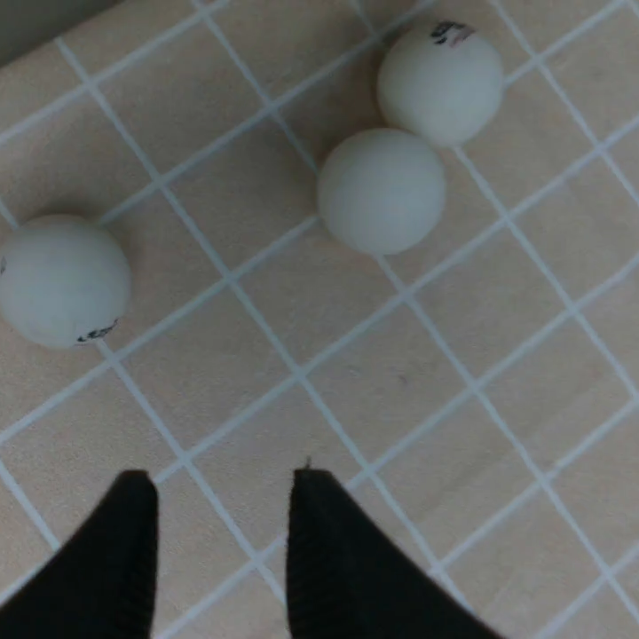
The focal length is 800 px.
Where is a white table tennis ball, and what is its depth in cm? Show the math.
Pixel: (61, 272)
Edge pixels: (62, 215), (62, 348)
Apparent size = 348 - 215 = 133 px
Physical size ≈ 3.8 cm
Distance from the camera = focal length × physical size / apparent size = 800 × 3.8 / 133 = 22.9 cm
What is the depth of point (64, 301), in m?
0.223
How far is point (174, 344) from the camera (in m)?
0.263
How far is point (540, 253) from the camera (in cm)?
28.8
